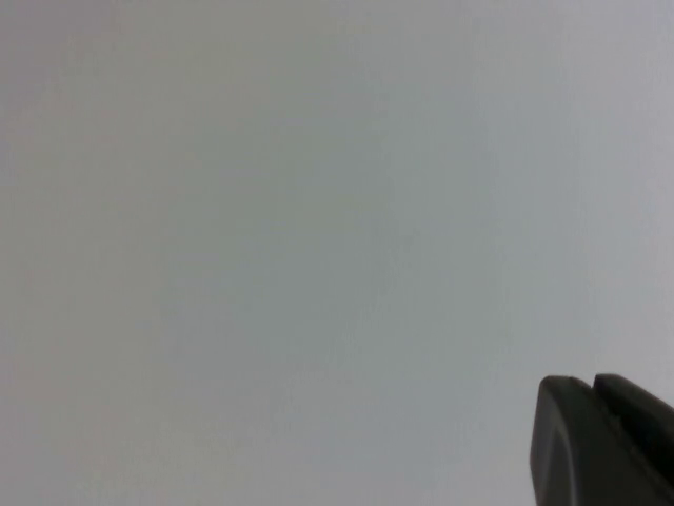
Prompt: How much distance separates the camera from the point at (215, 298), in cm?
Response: about 52.3 cm

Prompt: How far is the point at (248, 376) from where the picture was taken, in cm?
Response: about 52.4 cm

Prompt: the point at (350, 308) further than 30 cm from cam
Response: yes

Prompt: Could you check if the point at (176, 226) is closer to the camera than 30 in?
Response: yes

